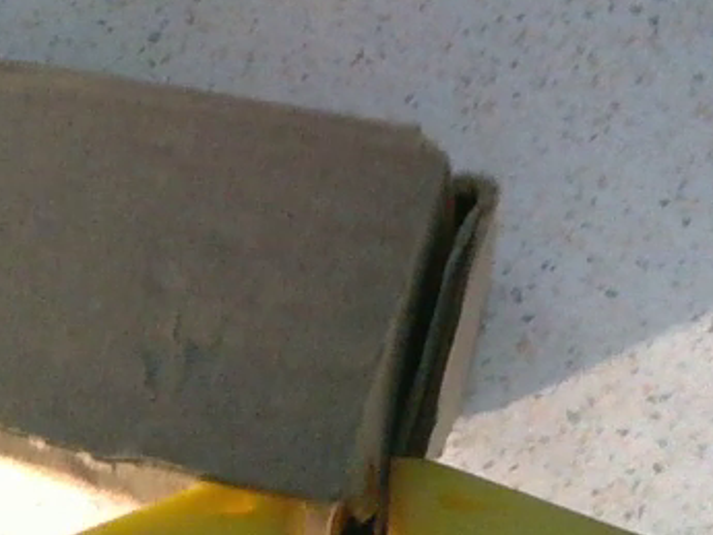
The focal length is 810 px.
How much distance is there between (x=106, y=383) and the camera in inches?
3.57

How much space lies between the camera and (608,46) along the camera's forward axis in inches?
10.00

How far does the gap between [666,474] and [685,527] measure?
0.016m

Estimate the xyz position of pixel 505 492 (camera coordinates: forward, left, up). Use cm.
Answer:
(8.3, -1.5, -2.2)

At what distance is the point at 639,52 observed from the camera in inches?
9.92

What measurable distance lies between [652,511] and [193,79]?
0.202m

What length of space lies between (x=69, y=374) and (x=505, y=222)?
186 millimetres

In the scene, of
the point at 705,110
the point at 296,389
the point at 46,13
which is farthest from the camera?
the point at 46,13

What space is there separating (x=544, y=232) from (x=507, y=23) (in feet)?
0.227

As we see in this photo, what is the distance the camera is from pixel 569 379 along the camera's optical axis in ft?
0.828

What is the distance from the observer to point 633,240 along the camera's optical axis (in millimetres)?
250

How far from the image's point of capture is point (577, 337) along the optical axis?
0.828 feet

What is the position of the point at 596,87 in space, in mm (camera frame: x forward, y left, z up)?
(254, -76, 57)

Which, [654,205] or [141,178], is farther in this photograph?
[654,205]

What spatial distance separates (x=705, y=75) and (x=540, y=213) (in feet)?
0.217

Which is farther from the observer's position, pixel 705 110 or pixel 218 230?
pixel 705 110

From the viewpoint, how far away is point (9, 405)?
0.301ft

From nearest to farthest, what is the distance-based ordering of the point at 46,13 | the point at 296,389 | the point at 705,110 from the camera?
the point at 296,389
the point at 705,110
the point at 46,13

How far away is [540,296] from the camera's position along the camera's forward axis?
10.03 inches

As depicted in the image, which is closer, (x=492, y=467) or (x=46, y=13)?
(x=492, y=467)

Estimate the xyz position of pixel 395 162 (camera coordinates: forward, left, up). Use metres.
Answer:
(0.093, -0.005, 0.012)

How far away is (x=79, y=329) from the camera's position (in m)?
0.093

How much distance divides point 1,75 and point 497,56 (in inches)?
7.28
